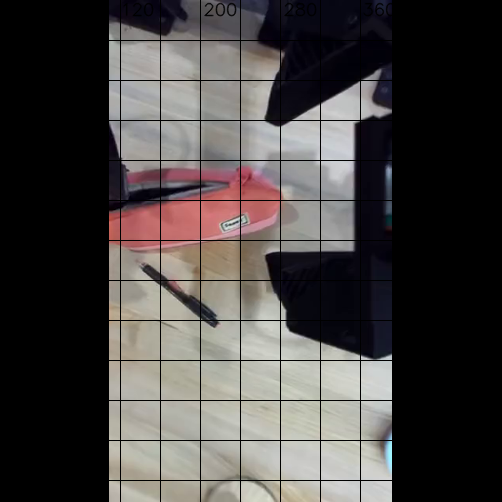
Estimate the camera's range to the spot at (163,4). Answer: 15.5 inches.
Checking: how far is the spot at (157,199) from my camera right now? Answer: 12.0 inches.
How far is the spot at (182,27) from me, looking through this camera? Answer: 15.9 inches.
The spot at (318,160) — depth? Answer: 15.2 inches.
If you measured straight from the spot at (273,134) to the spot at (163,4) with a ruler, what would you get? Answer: 9.2 inches.
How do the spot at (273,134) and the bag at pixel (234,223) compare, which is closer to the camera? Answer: The bag at pixel (234,223).
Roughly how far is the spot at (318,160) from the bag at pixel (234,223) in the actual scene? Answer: 5.9 inches.
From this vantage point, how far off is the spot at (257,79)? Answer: 15.5 inches.
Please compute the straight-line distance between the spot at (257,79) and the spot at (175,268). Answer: 11.2 inches.
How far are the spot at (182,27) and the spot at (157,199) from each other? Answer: 11.1 inches.
